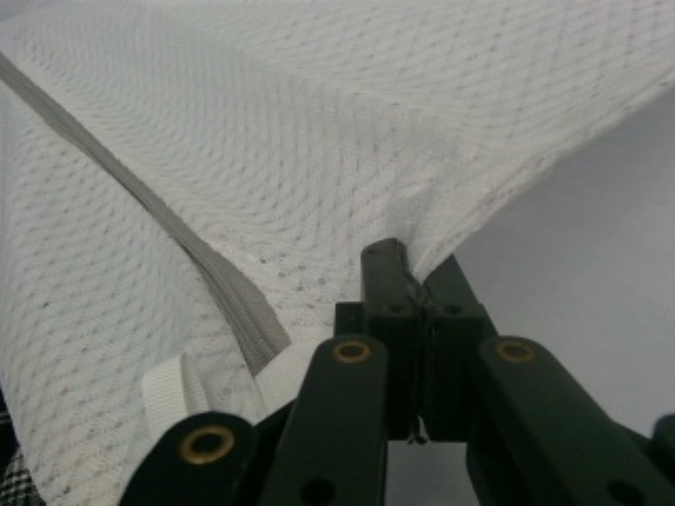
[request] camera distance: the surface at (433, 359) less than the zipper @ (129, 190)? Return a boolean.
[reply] True
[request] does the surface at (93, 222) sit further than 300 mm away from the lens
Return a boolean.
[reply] False
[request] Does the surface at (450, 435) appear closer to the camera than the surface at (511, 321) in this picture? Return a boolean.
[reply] True
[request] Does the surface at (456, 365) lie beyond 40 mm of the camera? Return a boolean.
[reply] True
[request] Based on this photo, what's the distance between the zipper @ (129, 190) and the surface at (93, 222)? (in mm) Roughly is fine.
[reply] 19 mm
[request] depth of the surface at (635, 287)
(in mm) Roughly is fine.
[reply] 134 mm
